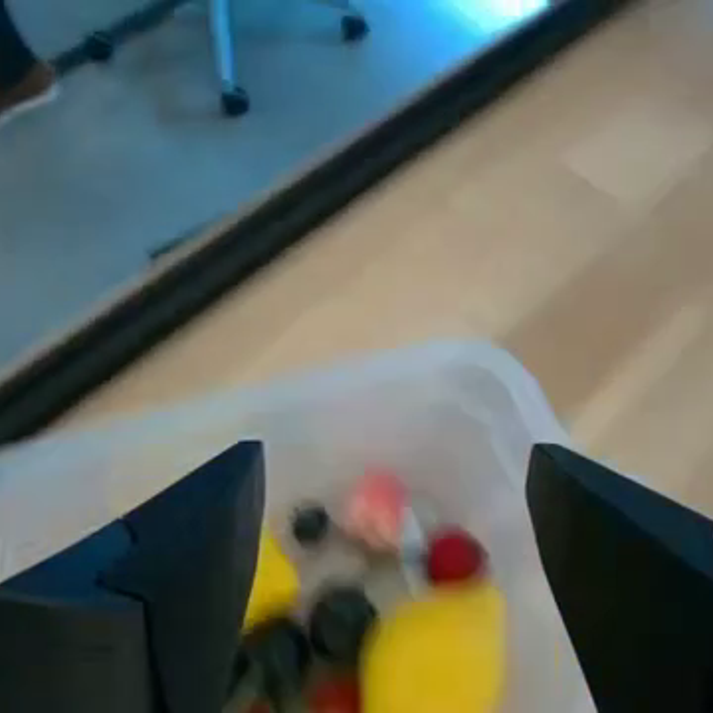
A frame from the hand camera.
Input: Operator check: the red cherry at pixel (454, 557) left or right of TCP?
Output: Right
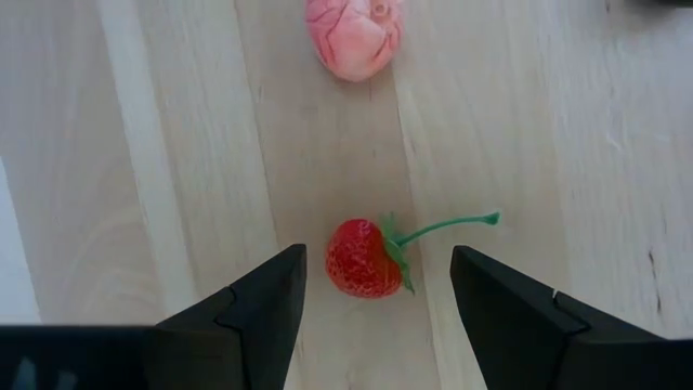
Input: Operator check: the green stem left or right of TCP?
Output: Right
